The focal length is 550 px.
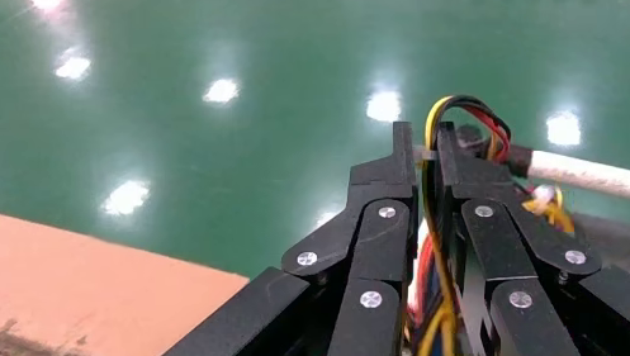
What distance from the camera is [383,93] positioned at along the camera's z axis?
7.785 ft

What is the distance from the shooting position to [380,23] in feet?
9.603

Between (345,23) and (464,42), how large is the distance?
25.63 inches

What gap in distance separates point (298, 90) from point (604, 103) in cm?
135.0

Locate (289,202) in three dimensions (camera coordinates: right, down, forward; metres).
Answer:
(-0.077, 0.076, 1.847)

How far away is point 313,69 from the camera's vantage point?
2.540 m

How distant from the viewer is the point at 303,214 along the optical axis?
70.69 inches

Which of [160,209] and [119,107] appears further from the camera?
[119,107]

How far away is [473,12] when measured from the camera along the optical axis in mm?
3059

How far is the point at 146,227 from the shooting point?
1782 mm

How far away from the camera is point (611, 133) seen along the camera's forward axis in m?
2.107

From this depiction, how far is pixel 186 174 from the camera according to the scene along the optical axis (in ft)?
6.467

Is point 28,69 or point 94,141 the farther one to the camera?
point 28,69

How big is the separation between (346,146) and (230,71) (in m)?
0.770

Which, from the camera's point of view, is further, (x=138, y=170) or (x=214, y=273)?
(x=138, y=170)

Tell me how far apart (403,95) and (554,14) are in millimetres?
1377

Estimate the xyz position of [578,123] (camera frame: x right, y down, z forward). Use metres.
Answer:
(1.093, -0.223, 2.165)

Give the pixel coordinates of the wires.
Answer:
[431, 126]
